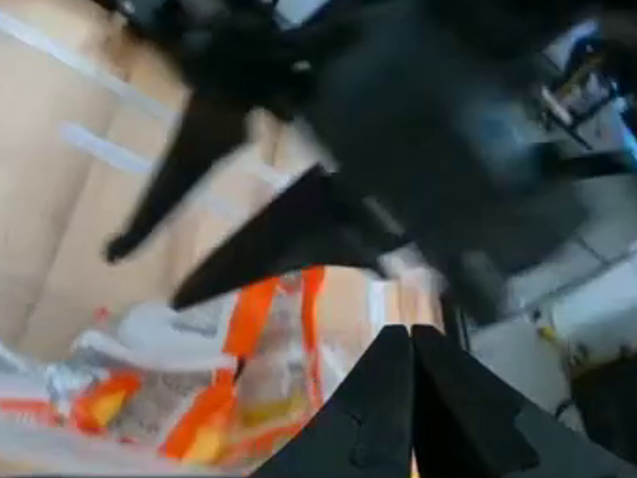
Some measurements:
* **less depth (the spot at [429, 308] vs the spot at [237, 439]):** spot at [237, 439]
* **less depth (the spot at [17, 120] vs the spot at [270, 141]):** spot at [17, 120]
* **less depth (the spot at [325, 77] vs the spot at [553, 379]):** spot at [325, 77]
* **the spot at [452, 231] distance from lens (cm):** 16
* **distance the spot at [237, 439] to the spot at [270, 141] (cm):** 39
